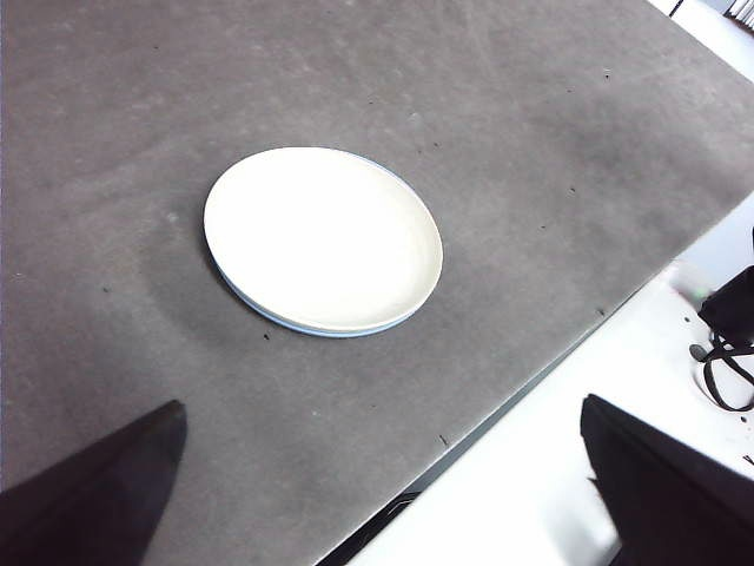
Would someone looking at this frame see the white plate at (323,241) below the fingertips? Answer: No.
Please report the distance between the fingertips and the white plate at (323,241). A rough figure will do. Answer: Roughly 36 centimeters.
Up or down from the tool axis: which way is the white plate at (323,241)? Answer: Down.
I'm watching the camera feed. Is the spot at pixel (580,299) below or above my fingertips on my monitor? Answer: Above.
